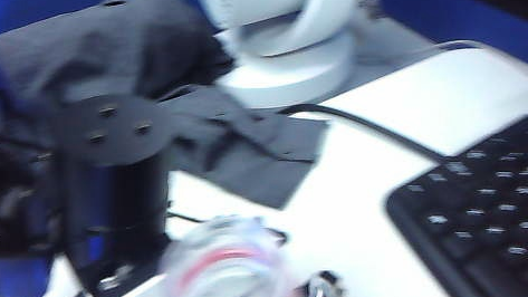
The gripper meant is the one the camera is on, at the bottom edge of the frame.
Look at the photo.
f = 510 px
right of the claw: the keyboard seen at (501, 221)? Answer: yes
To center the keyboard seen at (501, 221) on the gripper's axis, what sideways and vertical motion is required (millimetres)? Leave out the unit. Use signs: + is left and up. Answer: [-179, -175]
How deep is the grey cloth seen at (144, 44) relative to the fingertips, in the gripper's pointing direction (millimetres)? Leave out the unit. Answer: 403
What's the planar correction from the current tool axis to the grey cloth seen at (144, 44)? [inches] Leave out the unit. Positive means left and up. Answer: [4.1, -5.5]
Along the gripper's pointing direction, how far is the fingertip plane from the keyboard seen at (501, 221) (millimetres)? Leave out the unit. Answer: 197
